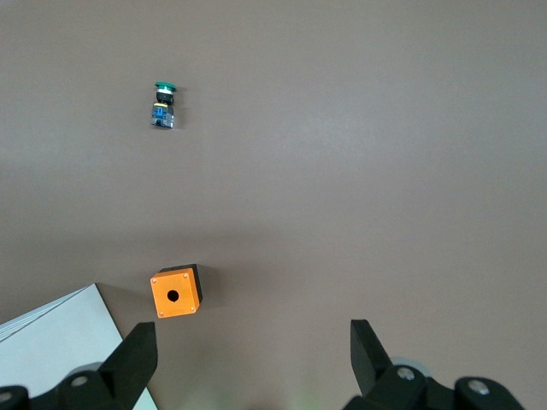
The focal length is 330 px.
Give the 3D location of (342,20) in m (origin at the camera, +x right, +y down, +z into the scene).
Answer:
(0.124, -0.346, 0.612)

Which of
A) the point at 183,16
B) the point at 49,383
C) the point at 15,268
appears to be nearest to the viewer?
the point at 49,383

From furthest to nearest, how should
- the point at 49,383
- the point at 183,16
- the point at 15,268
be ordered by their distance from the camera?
the point at 15,268
the point at 183,16
the point at 49,383

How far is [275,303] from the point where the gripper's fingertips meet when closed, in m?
0.526

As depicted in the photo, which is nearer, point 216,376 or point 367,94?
point 367,94

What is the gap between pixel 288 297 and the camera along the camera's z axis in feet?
2.197

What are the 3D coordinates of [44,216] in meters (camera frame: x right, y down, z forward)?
(-0.466, 0.021, 0.659)

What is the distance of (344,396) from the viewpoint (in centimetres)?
69.0

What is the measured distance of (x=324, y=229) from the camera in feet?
2.145

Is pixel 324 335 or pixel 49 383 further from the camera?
pixel 324 335

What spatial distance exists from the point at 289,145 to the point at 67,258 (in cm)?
50.4

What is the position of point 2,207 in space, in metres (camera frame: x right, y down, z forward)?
(-0.549, 0.002, 0.657)

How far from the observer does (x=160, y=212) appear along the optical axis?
65.6 centimetres

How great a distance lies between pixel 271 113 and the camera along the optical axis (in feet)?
2.076

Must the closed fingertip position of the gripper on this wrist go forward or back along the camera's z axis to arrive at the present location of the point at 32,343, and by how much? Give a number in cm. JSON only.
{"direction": "forward", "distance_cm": 30.5}

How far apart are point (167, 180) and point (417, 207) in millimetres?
493

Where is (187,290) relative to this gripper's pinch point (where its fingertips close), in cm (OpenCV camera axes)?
(-15.0, 9.5, 44.1)

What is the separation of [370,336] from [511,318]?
715 millimetres

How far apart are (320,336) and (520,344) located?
40.8cm

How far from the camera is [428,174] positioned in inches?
25.16

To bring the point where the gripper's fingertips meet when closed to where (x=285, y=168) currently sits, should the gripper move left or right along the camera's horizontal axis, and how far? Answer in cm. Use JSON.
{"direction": "right", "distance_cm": 2.9}

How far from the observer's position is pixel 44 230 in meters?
0.662

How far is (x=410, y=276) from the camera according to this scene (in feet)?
2.167

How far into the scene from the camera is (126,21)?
2.033 feet

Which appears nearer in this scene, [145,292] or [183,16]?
[183,16]

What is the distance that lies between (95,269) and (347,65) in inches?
25.23

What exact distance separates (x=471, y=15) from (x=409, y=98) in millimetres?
184
